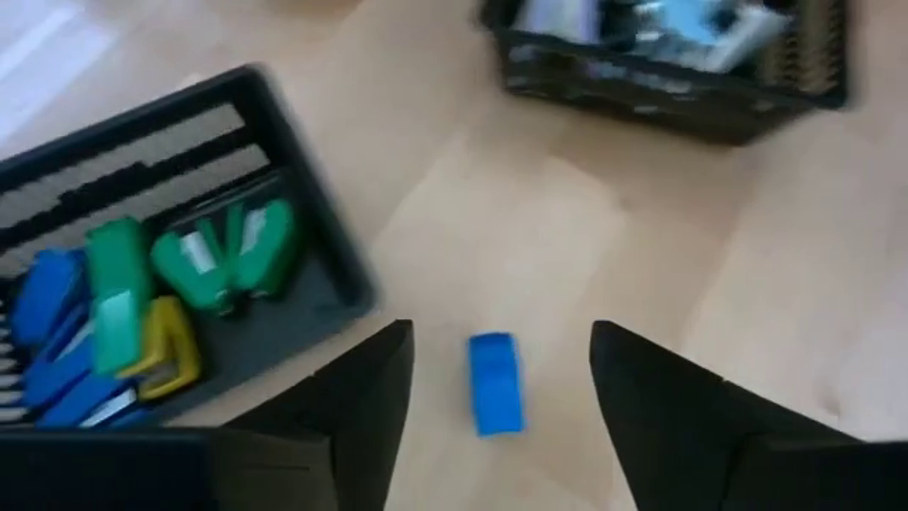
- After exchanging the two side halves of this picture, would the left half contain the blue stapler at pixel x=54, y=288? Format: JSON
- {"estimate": "no"}
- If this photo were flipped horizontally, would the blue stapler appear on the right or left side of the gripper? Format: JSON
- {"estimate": "right"}
